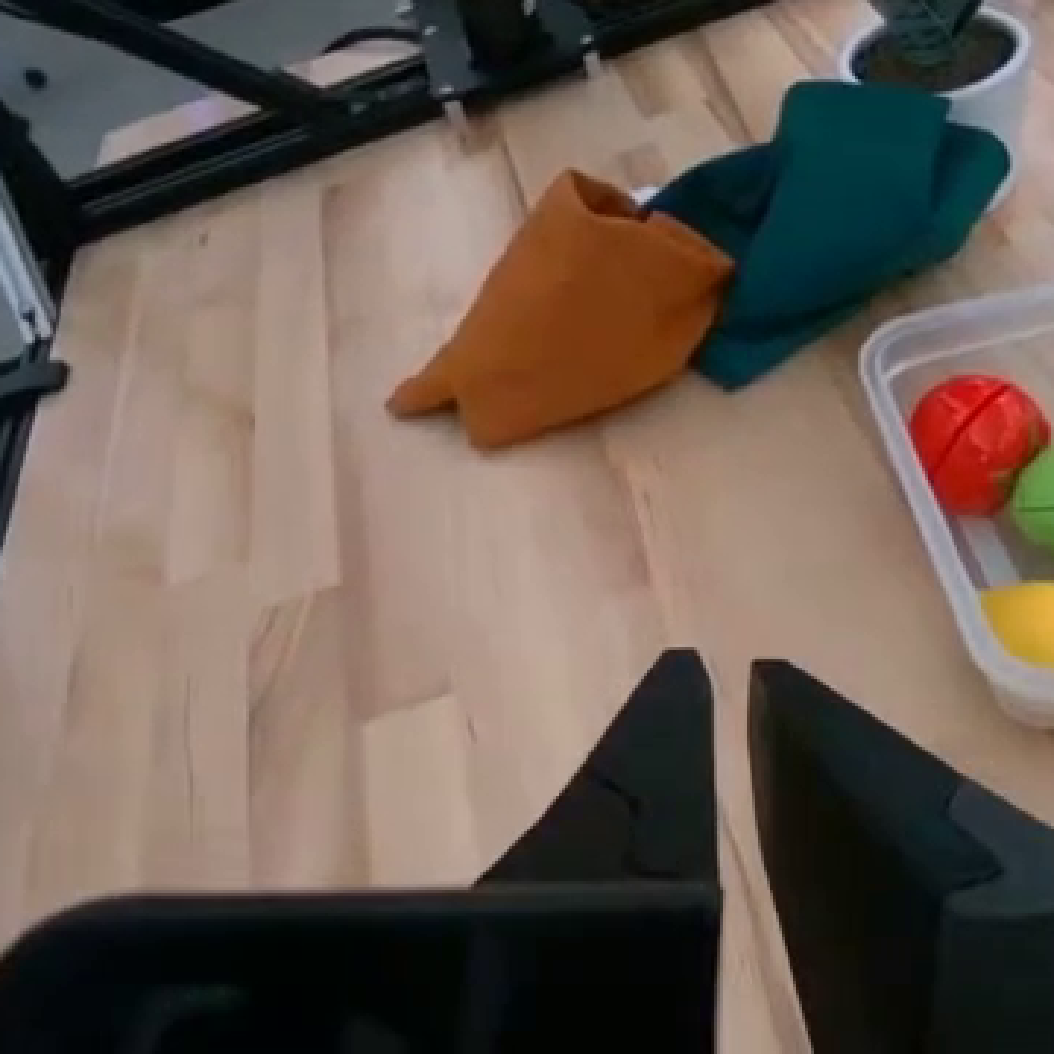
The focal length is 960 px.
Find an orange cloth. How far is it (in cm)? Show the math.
Position in the image: (592, 308)
Edges: (488, 447), (663, 216)
Apparent size = sqrt((663 - 488)^2 + (447 - 216)^2) = 290 px
Physical size: about 14.0 cm
Distance from the camera = focal length * physical size / apparent size = 960 * 14.0 / 290 = 46.3 cm
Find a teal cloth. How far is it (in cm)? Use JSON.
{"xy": [841, 206], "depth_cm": 44.1}
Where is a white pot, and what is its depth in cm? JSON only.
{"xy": [991, 101], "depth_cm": 45.9}
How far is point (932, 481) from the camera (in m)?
0.365
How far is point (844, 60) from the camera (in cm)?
50.1
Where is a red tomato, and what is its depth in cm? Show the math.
Position in the image: (976, 423)
Edges: (920, 404), (1015, 473)
Apparent size = sqrt((1015 - 920)^2 + (473 - 404)^2) = 117 px
Physical size: about 4.3 cm
Distance from the camera = focal length * physical size / apparent size = 960 * 4.3 / 117 = 35.3 cm
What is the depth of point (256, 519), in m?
0.493
